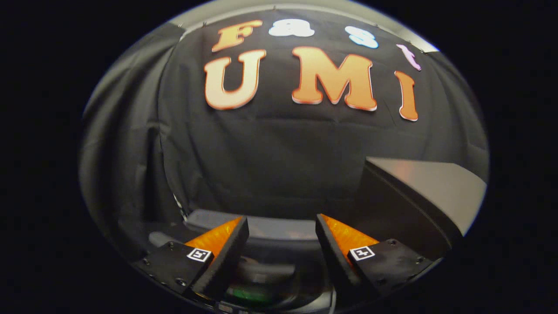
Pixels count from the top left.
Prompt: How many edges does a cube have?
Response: 12 edges

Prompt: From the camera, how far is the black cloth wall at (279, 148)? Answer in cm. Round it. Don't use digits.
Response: Fifty-five centimetres.

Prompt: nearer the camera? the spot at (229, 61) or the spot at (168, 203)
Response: The spot at (229, 61).

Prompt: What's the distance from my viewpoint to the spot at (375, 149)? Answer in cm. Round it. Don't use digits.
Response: Fifty-one centimetres.

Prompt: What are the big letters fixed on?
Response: A black cloth backdrop

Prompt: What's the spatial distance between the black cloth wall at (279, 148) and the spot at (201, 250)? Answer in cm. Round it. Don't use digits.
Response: Fifty centimetres.

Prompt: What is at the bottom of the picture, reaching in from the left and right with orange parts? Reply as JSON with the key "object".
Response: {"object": "gripper fingers"}

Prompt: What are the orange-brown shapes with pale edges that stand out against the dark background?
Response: They are large cut-out letters.

